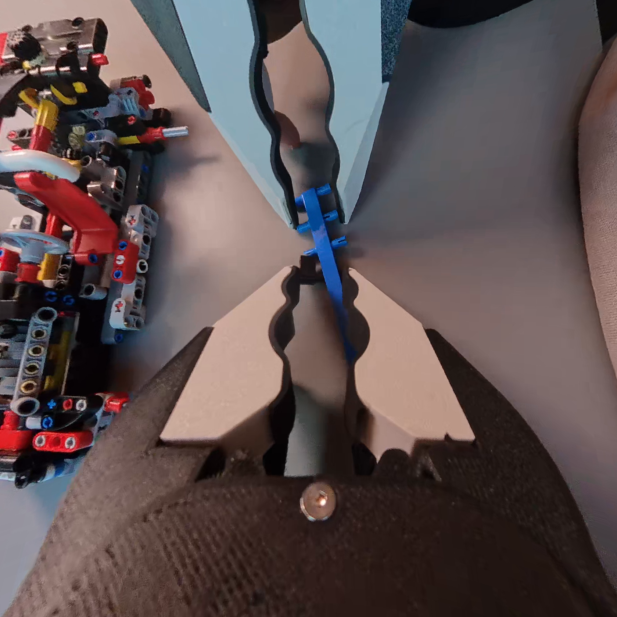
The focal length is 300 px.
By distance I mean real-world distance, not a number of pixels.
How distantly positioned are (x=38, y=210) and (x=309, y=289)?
6.22 inches

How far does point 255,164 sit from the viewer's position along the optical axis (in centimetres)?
13.1

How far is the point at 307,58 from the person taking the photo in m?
0.185

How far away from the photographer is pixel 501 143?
0.496ft

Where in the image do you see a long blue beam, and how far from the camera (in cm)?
(325, 255), 15.1 cm

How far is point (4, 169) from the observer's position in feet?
0.432

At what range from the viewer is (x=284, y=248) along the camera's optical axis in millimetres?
166

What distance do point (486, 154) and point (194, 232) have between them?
17.0cm

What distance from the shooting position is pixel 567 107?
0.147m

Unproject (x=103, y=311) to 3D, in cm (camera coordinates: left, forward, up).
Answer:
(11.4, 17.0, -0.1)

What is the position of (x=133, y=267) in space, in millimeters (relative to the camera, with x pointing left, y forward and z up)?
(96, 166, 23)

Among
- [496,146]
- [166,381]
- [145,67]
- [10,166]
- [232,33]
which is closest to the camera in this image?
[166,381]

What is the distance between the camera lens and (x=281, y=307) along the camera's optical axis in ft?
0.344

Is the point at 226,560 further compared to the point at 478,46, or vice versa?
the point at 478,46

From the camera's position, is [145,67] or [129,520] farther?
[145,67]

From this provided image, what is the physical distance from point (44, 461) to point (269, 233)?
0.154 meters

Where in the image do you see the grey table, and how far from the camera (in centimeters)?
(204, 182), 18.4 centimeters

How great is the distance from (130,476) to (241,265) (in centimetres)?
12.4

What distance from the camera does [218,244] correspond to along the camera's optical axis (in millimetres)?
175
